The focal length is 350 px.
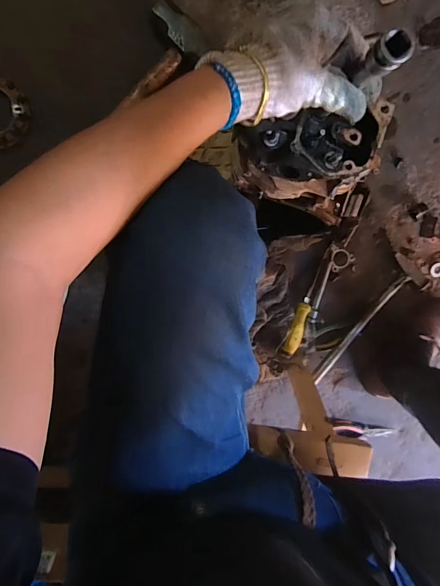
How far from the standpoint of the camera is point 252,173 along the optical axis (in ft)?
1.348

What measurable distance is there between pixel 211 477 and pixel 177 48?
650 mm

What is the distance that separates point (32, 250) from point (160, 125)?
111 mm

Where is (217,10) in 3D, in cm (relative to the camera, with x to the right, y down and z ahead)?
(-0.6, -51.7, 61.4)

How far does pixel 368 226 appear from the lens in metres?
0.739

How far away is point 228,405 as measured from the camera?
0.331 m

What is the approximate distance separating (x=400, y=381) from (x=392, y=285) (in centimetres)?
18.9

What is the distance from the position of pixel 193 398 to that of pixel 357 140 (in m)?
0.300

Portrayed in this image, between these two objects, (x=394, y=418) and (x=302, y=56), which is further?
(x=394, y=418)

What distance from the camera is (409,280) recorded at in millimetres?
739

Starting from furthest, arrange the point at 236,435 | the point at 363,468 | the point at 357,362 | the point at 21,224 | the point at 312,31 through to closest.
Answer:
the point at 357,362 → the point at 363,468 → the point at 236,435 → the point at 312,31 → the point at 21,224

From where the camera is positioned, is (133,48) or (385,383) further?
(385,383)

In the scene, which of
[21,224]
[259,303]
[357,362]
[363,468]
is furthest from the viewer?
[357,362]

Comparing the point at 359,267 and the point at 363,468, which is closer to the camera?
the point at 363,468

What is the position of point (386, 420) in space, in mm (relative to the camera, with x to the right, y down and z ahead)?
(359, 275, 817)

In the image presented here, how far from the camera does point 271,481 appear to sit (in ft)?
1.166

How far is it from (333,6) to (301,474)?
2.595ft

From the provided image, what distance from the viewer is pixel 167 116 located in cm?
22.0

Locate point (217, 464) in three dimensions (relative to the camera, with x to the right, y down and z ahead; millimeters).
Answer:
(-4, 160, 343)

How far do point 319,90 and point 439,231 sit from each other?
61.1 centimetres

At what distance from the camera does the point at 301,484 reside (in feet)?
1.189

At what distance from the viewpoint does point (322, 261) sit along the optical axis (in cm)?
72.8

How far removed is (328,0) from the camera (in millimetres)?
650
